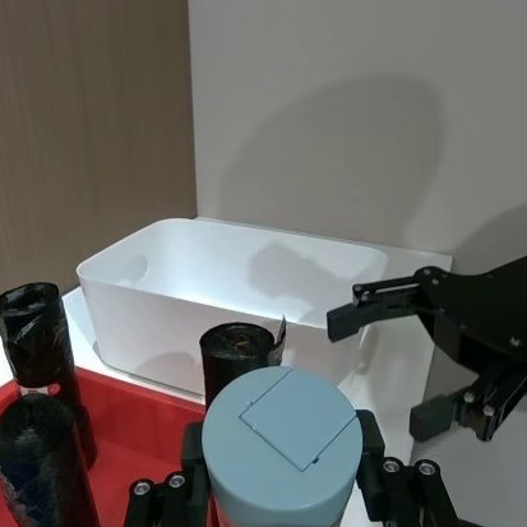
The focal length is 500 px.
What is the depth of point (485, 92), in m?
0.732
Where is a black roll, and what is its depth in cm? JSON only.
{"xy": [32, 322], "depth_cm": 34.7}
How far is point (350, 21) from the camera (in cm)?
76.7
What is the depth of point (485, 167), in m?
0.772
